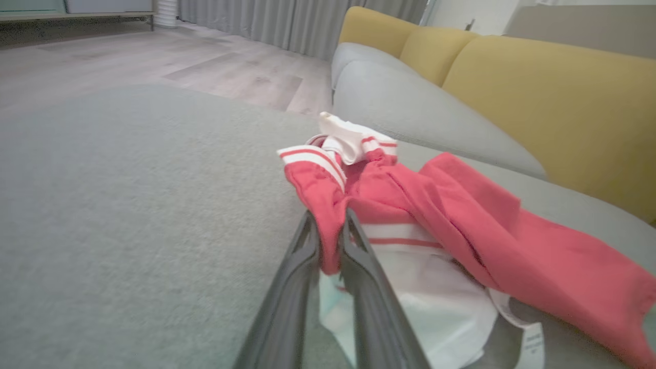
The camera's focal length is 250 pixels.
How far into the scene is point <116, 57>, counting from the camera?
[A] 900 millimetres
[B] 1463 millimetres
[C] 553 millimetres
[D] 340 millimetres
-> B
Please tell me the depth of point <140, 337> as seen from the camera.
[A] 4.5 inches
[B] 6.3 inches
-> A
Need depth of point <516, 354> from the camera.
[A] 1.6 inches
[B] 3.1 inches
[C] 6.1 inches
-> C
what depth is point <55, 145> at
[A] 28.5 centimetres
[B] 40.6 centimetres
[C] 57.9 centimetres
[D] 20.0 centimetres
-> D
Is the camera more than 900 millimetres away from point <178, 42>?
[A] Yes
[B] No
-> A
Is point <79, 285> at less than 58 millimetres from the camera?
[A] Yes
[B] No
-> B
